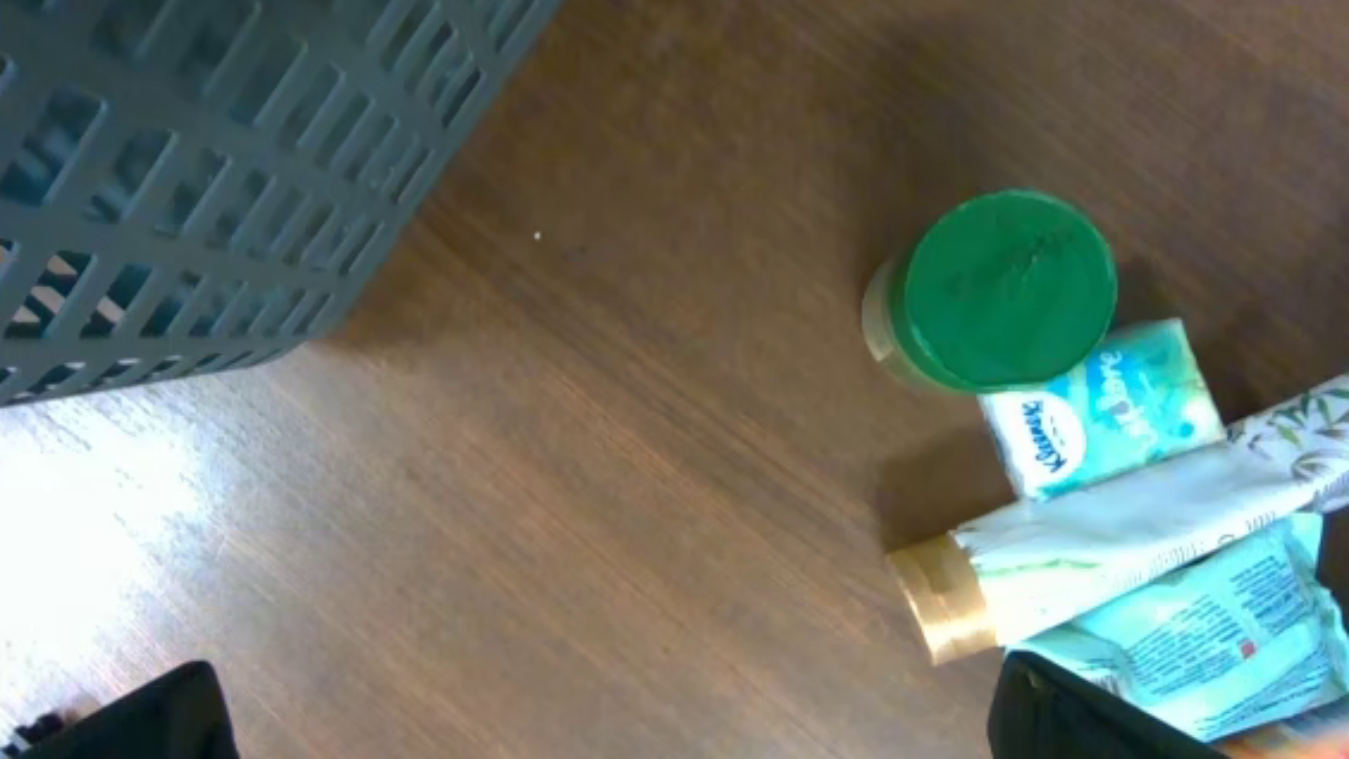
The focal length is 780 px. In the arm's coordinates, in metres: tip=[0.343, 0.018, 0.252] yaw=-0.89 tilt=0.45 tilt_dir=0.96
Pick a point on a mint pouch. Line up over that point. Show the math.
Mint pouch: pixel (1120, 414)
Where the gripper would land: (693, 490)
Gap right in the image ≈ 0.165 m
Gap up in the image ≈ 0.036 m
Image right, in the arm's axes = (cos(yaw), sin(yaw)) = (cos(-0.89), sin(-0.89)) = (0.629, -0.777)
Image up, in the arm's axes = (-sin(yaw), cos(yaw)) = (0.777, 0.629)
Move = gap right · image right + gap up · image up = 0.165 · (0.629, -0.777) + 0.036 · (0.777, 0.629) = (0.132, -0.106) m
Goal = tip + move = (0.343, 0.018) + (0.132, -0.106) = (0.475, -0.088) m
Length of the move = √(0.132² + (-0.106)²) = 0.169 m
Lined up to begin with (within 0.02 m)? 0.169 ≥ 0.02, so no
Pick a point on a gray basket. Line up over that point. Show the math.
Gray basket: pixel (149, 161)
Where the gripper would land: (693, 490)
Gap right in the image ≈ -0.126 m
Gap up in the image ≈ 0.096 m
Image right, in the arm's axes = (cos(yaw), sin(yaw)) = (cos(-0.89), sin(-0.89)) = (0.629, -0.777)
Image up, in the arm's axes = (-sin(yaw), cos(yaw)) = (0.777, 0.629)
Move = gap right · image right + gap up · image up = -0.126 · (0.629, -0.777) + 0.096 · (0.777, 0.629) = (-0.005, 0.158) m
Goal = tip + move = (0.343, 0.018) + (-0.005, 0.158) = (0.338, 0.176) m
Length of the move = √((-0.005)² + 0.158²) = 0.158 m
Lined up to begin with (within 0.02 m)? 0.158 ≥ 0.02, so no
